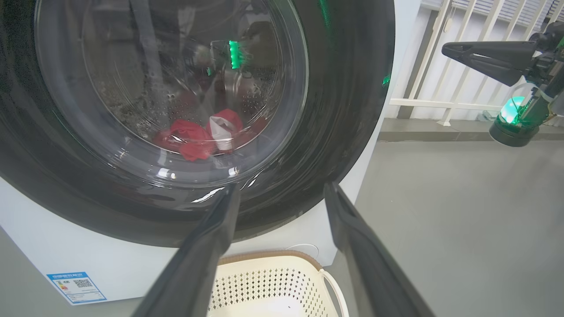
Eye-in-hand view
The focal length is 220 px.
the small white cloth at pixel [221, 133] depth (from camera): 0.409 metres
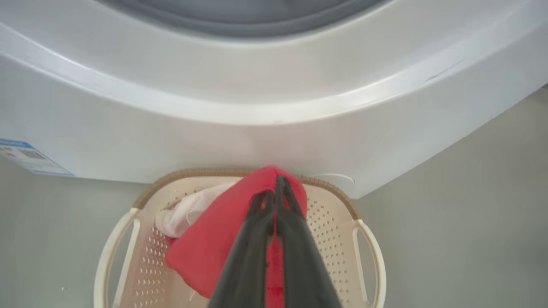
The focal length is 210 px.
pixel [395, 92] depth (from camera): 0.201 metres
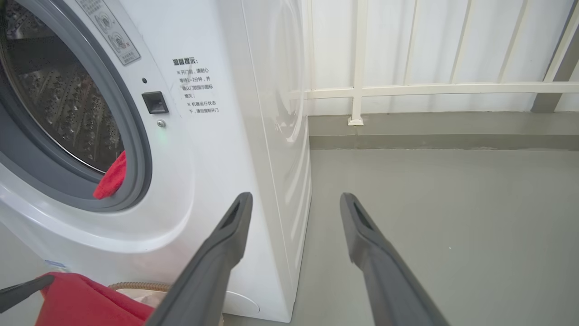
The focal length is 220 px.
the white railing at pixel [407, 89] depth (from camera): 1.050 metres
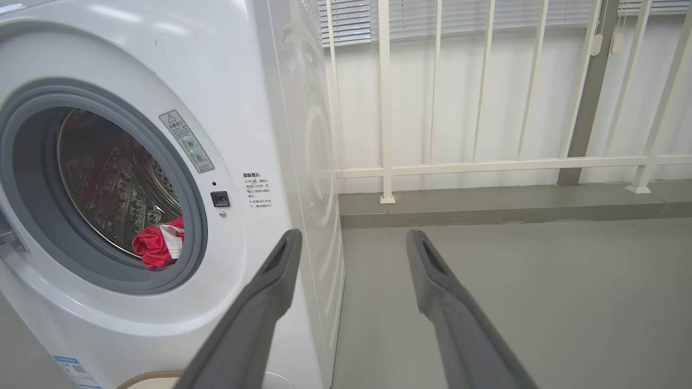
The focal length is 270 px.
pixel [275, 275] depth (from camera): 0.084 metres
